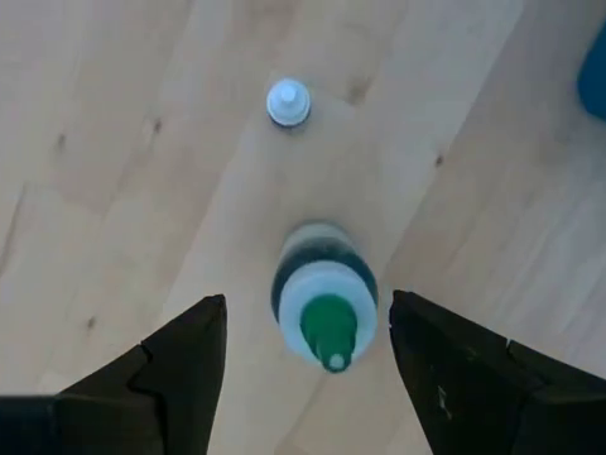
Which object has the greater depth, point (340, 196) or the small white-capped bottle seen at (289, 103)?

point (340, 196)

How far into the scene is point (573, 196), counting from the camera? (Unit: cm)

19.9

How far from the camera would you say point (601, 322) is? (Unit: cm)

20.8

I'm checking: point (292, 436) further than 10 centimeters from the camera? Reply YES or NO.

YES.

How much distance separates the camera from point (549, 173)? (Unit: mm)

198

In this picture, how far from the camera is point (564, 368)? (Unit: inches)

2.6

